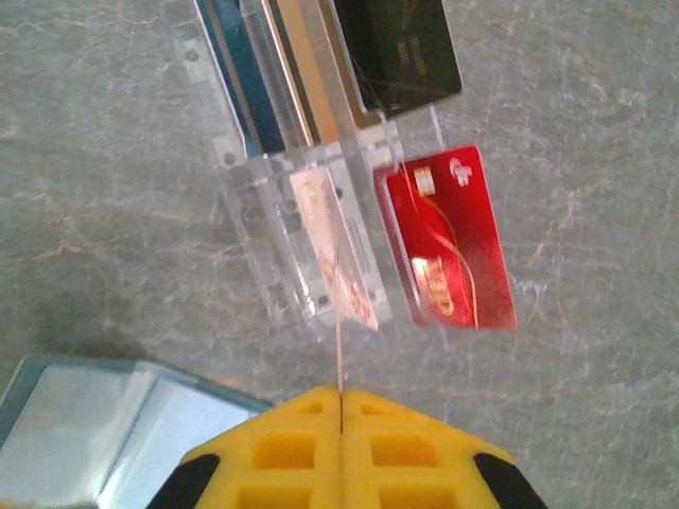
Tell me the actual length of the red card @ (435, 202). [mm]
My estimate is 83 mm.
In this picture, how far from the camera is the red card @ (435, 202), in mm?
Depth: 187 mm.
